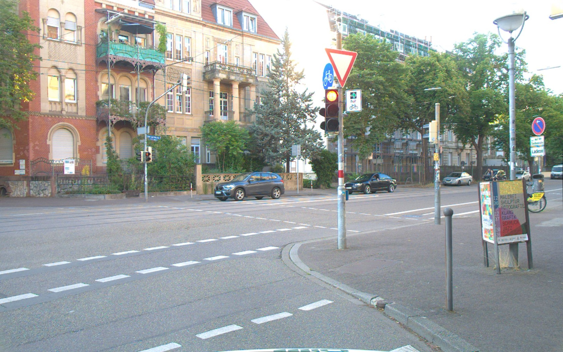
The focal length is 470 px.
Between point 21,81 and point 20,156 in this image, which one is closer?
point 21,81

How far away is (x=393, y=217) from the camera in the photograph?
1683 centimetres

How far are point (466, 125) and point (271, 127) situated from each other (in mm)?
24897

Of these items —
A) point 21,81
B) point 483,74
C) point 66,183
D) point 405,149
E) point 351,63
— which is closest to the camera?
point 351,63

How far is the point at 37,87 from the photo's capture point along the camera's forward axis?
31100 millimetres

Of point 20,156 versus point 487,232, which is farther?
point 20,156

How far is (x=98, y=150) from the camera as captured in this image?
34.2 metres

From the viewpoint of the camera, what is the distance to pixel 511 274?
6630 mm

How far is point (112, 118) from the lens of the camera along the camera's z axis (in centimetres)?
3279

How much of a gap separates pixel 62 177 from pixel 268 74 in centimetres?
1793

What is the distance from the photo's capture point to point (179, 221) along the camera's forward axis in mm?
15319

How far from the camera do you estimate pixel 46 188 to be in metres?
30.3

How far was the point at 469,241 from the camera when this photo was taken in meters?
9.81

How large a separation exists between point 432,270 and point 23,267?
265 inches

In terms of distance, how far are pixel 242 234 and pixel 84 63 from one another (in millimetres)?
26555

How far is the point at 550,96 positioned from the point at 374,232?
213ft

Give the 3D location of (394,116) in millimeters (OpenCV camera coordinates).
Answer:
(9757, -4875, 42559)

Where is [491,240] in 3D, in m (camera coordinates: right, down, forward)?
(3.10, 0.98, 7.15)

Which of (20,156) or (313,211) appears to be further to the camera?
(20,156)

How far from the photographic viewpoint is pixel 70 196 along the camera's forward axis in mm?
29615

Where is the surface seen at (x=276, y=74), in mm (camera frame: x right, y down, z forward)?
(-923, -9288, 46634)

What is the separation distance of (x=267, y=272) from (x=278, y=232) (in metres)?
5.00

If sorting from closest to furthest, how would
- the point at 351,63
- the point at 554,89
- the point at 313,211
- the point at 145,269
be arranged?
1. the point at 145,269
2. the point at 351,63
3. the point at 313,211
4. the point at 554,89
